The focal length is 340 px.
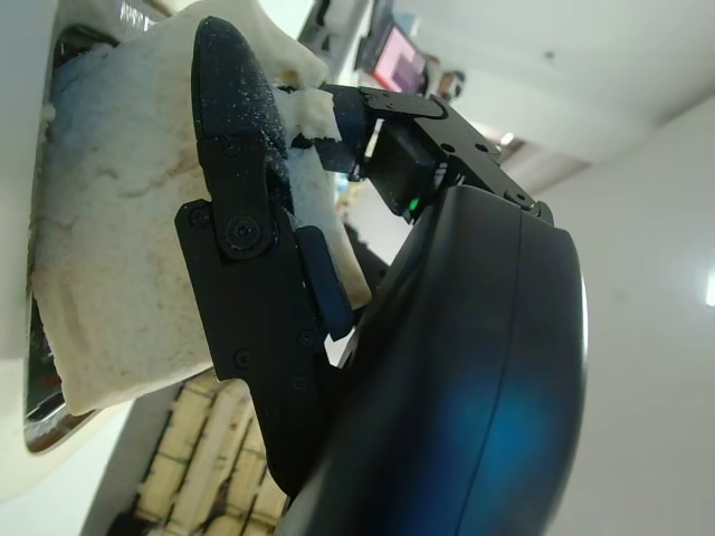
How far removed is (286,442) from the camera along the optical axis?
0.07 meters

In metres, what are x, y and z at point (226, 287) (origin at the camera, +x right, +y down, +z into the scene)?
(-0.026, 0.005, 0.072)

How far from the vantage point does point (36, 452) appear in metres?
0.12

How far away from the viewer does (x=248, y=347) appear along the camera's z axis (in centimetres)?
7.1

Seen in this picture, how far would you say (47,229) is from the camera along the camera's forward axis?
0.10 m

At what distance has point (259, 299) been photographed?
0.07 m

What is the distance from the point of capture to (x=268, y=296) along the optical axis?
0.238ft

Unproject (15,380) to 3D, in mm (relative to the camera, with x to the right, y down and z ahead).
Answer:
(-102, 37, 101)

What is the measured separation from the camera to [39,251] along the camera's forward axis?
101mm

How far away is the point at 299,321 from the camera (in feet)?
0.24

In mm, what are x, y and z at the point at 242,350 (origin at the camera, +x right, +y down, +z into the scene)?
(-22, 19, 71)

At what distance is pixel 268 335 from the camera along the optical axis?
72mm
